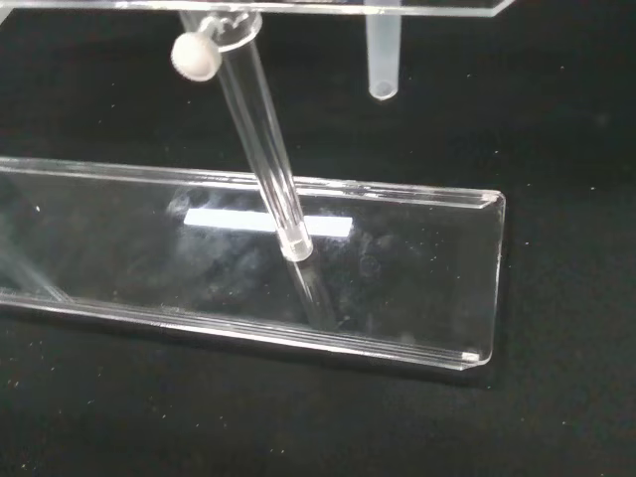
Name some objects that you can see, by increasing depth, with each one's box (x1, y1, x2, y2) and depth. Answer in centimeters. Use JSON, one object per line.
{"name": "translucent plastic tube", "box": [365, 0, 401, 100], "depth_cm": 19.0}
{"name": "translucent plastic tube", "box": [219, 40, 313, 261], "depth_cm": 21.9}
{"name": "clear acrylic rack", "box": [0, 0, 512, 370], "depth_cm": 29.5}

